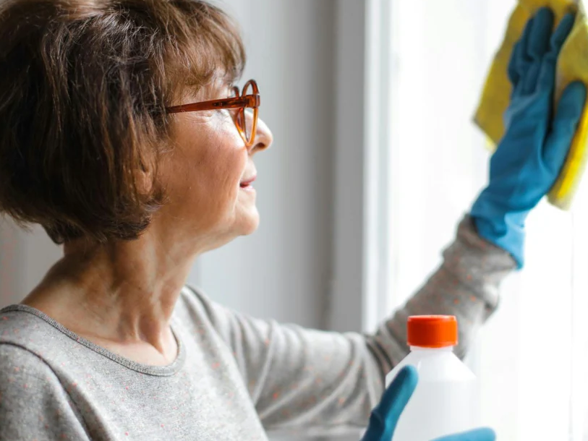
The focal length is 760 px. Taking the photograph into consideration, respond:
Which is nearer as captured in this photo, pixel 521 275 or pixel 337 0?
pixel 521 275

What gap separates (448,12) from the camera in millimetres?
1117

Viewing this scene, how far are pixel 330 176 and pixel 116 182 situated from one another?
56 centimetres

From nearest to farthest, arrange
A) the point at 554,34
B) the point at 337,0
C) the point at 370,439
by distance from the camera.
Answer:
1. the point at 370,439
2. the point at 554,34
3. the point at 337,0

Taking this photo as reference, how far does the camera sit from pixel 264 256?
1.26m

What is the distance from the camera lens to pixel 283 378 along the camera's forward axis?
102cm

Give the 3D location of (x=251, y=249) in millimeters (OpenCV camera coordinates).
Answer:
(-71, 47, 1258)

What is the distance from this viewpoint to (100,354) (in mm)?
782

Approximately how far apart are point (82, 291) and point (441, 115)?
597 mm

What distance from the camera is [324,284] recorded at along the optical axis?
127 centimetres

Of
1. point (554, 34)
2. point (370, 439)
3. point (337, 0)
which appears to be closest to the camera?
point (370, 439)

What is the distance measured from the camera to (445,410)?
0.79m

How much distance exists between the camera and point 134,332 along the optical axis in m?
0.85

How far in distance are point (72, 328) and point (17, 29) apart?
0.32 m

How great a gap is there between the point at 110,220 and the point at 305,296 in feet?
1.80

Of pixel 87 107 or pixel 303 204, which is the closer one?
pixel 87 107

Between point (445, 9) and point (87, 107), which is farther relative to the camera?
point (445, 9)

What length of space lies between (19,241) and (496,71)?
3.21 feet

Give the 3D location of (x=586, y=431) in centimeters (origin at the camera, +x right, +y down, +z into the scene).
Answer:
(34, 24, 91)

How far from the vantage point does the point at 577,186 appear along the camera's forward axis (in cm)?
87

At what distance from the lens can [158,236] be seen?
86 cm

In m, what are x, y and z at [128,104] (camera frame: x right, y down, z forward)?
(-0.17, -0.12, 0.76)

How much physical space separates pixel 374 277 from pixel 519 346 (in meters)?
0.28
